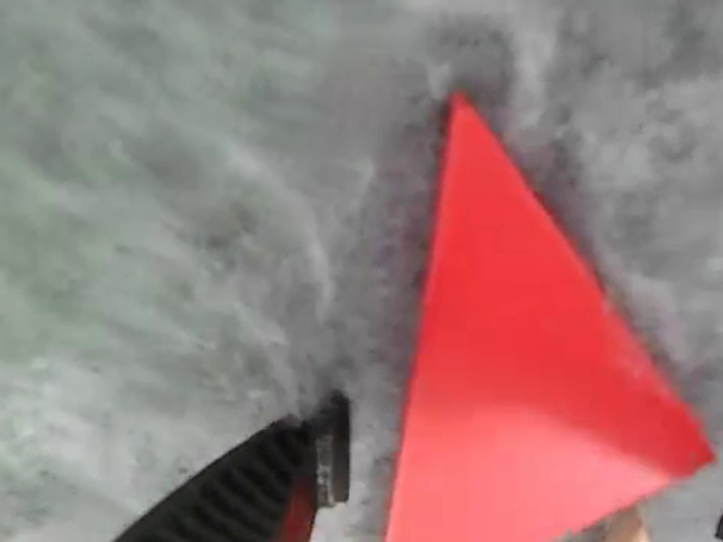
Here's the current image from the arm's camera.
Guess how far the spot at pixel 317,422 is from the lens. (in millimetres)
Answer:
From the viewpoint of this photo, the spot at pixel 317,422 is 115 millimetres away.
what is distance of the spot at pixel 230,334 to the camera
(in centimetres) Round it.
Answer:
The spot at pixel 230,334 sits 11 centimetres from the camera.
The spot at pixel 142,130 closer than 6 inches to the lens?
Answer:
Yes
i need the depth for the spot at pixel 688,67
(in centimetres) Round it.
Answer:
The range from the camera to the spot at pixel 688,67 is 9 centimetres.
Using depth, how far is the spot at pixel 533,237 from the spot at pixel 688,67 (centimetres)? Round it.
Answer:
The distance of the spot at pixel 533,237 from the spot at pixel 688,67 is about 3 centimetres.
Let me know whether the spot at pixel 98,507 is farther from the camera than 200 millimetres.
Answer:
No
